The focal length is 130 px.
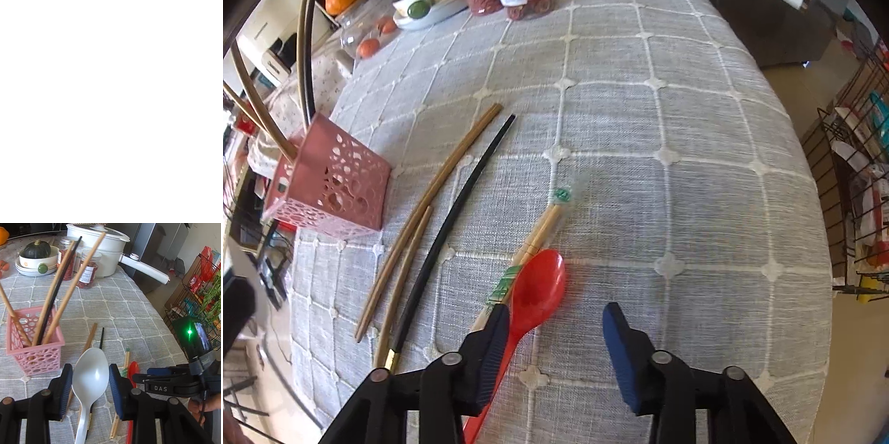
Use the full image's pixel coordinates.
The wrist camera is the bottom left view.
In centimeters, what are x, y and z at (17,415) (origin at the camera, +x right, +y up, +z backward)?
(-5.5, -5.2, -5.3)

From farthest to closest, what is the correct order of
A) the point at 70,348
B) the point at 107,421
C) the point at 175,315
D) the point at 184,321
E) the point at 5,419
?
the point at 175,315 > the point at 70,348 > the point at 107,421 > the point at 184,321 > the point at 5,419

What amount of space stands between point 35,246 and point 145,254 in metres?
0.489

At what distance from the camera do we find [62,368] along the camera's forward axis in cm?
22.7

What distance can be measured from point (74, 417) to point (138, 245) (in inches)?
26.88

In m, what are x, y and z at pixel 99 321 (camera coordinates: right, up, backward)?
(-0.028, 0.031, -0.329)

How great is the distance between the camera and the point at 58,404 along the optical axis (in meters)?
0.066

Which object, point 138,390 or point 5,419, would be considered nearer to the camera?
point 5,419

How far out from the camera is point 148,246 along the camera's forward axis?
1.648 feet

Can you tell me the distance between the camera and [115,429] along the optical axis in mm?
184

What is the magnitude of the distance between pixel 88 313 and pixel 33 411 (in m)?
0.298

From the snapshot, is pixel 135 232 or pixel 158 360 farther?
pixel 135 232

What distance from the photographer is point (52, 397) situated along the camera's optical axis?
2.73 inches

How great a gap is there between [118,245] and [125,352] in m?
0.337

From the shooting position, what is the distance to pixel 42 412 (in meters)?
0.054

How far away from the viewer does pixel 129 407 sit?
0.230 ft

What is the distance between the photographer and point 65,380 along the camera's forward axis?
88mm

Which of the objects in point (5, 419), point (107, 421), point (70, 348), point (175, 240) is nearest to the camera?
point (5, 419)

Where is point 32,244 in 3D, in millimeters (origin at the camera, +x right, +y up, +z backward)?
(-248, 308, -302)

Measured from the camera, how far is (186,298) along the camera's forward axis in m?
0.543

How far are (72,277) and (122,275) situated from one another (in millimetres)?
227

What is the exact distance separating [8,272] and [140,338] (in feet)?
1.660
